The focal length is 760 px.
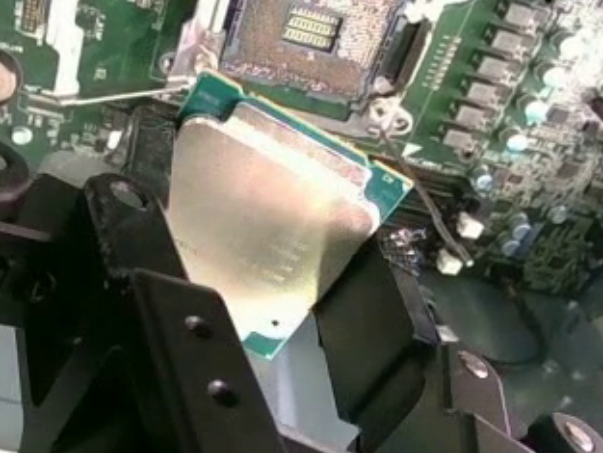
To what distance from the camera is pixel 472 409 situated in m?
0.11

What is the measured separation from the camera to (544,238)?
35.1cm

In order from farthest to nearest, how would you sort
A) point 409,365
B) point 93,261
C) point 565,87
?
point 565,87, point 409,365, point 93,261

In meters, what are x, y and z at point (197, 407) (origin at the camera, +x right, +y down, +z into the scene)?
(-0.010, 0.018, 0.075)

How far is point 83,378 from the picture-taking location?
9.3 centimetres

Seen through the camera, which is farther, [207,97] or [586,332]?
[586,332]

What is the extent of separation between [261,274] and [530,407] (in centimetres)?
18.9

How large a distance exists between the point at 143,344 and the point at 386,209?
0.263 ft

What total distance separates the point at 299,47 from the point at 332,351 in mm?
169

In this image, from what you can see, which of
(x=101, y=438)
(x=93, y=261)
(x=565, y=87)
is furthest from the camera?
(x=565, y=87)

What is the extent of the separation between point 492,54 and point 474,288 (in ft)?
0.36

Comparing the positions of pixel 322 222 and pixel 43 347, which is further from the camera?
pixel 322 222

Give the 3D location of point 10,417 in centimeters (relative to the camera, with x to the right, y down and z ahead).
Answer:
(-8.1, 5.3, 20.3)

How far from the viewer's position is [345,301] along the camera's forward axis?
149 millimetres

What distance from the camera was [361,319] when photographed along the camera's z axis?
14.2cm

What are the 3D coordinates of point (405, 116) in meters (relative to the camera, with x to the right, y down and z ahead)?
(0.040, -0.043, 0.310)

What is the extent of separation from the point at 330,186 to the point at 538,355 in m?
0.21

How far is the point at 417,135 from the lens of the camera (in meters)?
0.32

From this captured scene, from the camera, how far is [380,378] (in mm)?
130

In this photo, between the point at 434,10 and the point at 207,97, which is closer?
the point at 207,97

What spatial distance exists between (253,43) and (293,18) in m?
0.02

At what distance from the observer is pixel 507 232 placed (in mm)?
345

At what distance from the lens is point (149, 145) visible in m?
0.13
